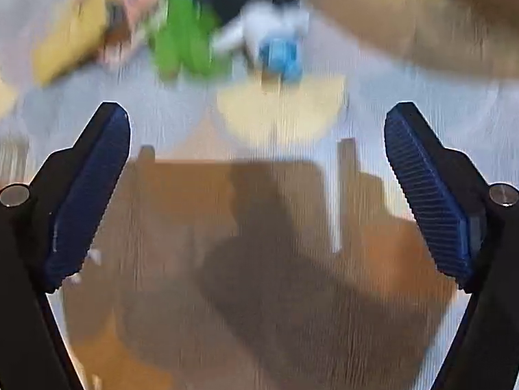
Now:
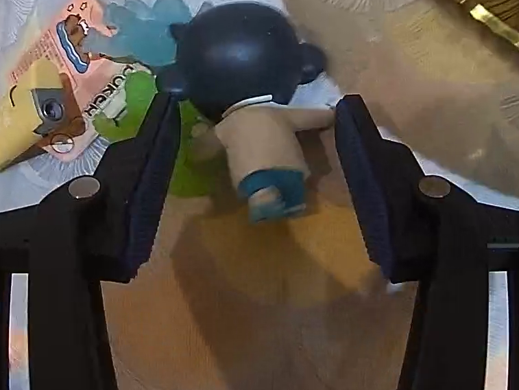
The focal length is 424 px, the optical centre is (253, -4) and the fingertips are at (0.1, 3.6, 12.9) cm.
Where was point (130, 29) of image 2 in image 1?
out of view
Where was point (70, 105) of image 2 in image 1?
[125, 19]
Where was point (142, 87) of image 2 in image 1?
[180, 3]
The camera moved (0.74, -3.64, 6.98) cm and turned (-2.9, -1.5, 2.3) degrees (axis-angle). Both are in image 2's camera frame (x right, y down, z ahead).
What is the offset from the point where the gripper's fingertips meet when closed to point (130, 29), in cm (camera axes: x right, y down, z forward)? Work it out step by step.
Match in image 1: out of view, so can't triangulate
Estimated depth: about 14.4 cm
Right of the camera = (x - centre x) * depth / focal length = (130 - 253) * 14.4 / 424 = -4.2 cm
Down from the camera = (y - centre y) * depth / focal length = (29 - (-4)) * 14.4 / 424 = 1.1 cm
From the fingertips = (right, down, depth) - fingertips = (-4.2, 1.1, 14.4) - (0.1, 3.6, 12.9) = (-4.3, -2.5, 1.5) cm
Between the fingers? no
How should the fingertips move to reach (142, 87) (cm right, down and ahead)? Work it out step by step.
Match in image 1: (180, 3)
Lens distortion: small
With the camera's turn undone = (180, 3) rotated by (2.9, 1.5, -2.3) degrees = (191, -16)
Parallax in y = -16 - 87 = -103 px
Pixels from centre = -16 - (-4) = -12 px
Depth = (focal length * move down - pixels from centre * move ahead) / parallax = (424 * (-3.64) - (-12) * 6.98) / (-103) = (-1543.36 - (-83.76)) / (-103) = -1459.6 / (-103) = 14.2 cm
Right of the camera: about -3.9 cm
Down from the camera: about 3.2 cm
From the fingertips = (right, down, depth) - fingertips = (-3.9, 3.2, 14.2) - (0.1, 3.6, 12.9) = (-4.0, -0.4, 1.3) cm
Between the fingers? maybe
